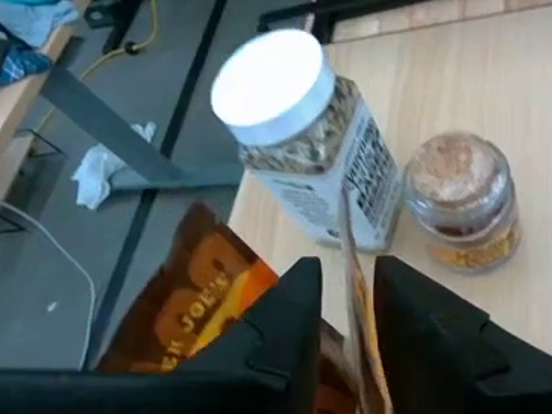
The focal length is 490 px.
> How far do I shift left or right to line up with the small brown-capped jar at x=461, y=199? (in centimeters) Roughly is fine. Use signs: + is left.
-5
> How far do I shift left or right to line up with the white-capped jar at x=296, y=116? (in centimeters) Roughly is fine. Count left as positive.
1
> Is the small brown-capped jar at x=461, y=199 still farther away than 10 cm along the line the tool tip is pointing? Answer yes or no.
No.
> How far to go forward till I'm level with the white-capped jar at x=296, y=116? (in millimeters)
64
